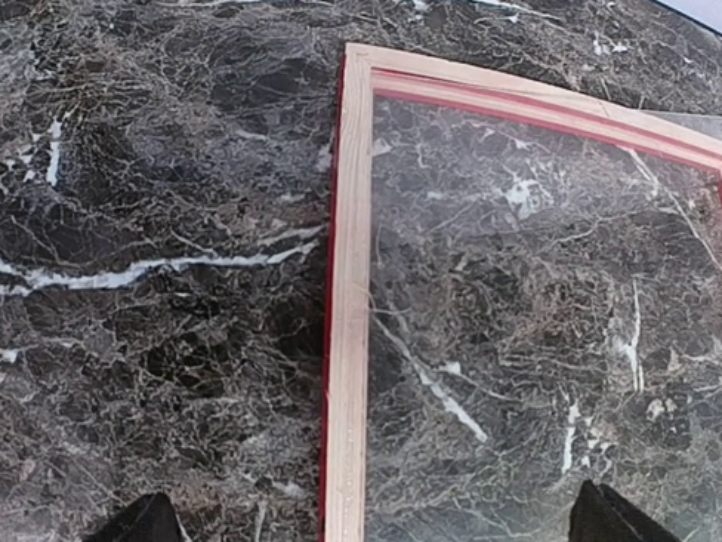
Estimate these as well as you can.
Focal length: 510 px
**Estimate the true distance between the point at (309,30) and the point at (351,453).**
about 24.1 centimetres

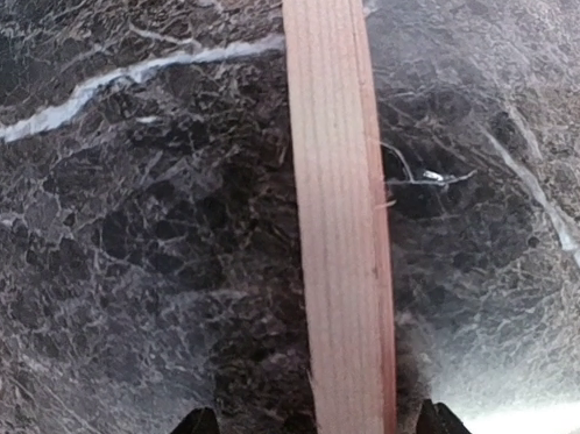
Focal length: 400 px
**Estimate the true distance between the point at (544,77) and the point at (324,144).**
about 7.2 centimetres

